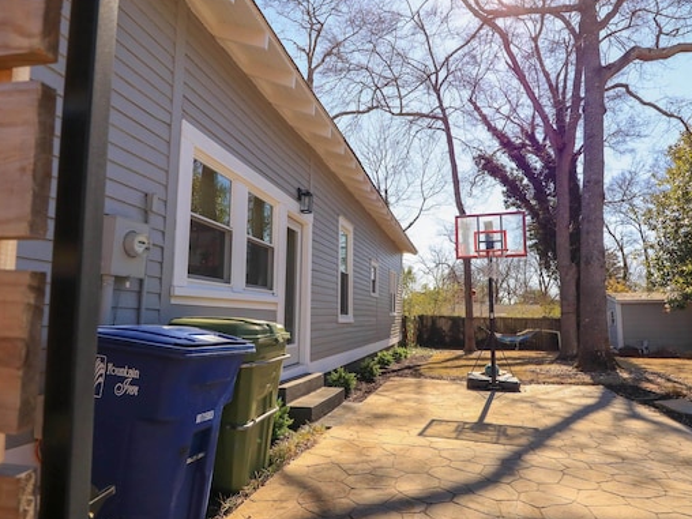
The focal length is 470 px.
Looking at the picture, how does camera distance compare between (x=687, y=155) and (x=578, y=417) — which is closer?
(x=578, y=417)

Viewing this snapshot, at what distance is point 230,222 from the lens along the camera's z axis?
183 inches

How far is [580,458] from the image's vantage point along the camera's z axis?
414 centimetres

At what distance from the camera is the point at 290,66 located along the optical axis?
15.4ft

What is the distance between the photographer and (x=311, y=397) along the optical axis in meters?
5.45

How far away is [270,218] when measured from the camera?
570 centimetres

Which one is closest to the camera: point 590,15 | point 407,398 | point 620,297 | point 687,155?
point 407,398

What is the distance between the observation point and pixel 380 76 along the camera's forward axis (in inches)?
621

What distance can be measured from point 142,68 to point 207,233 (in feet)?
4.90

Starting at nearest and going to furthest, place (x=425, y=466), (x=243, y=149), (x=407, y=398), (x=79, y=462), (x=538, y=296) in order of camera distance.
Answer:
(x=79, y=462)
(x=425, y=466)
(x=243, y=149)
(x=407, y=398)
(x=538, y=296)

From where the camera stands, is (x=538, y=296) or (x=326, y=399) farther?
(x=538, y=296)

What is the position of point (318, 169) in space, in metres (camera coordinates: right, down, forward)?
(-0.44, -1.40, 7.43)

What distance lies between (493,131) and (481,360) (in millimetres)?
8541

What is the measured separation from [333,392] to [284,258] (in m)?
1.79

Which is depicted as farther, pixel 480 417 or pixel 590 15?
pixel 590 15

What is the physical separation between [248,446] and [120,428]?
112 cm

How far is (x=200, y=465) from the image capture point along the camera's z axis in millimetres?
2425

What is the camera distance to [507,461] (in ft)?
13.2

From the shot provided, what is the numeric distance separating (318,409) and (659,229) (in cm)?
1620

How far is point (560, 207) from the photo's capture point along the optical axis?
534 inches

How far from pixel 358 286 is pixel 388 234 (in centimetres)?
406

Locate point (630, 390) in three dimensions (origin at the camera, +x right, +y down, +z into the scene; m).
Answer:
(4.59, 2.12, 7.77)

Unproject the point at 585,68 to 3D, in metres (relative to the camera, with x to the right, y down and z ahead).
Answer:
(5.47, -4.36, 11.14)
